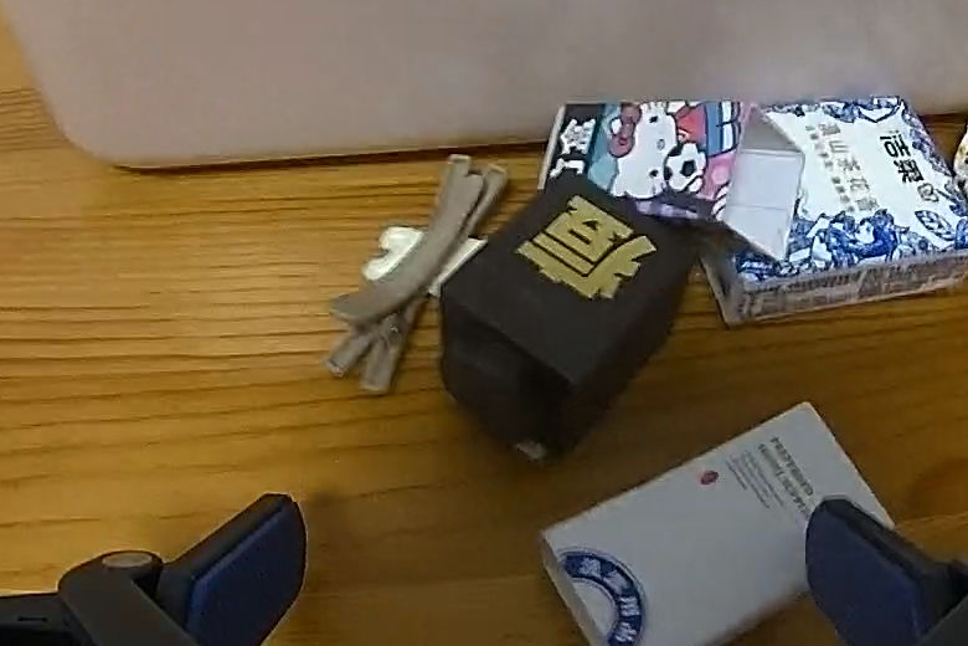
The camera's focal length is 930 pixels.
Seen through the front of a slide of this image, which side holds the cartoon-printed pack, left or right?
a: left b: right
b
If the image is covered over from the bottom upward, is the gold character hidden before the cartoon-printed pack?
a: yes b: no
a
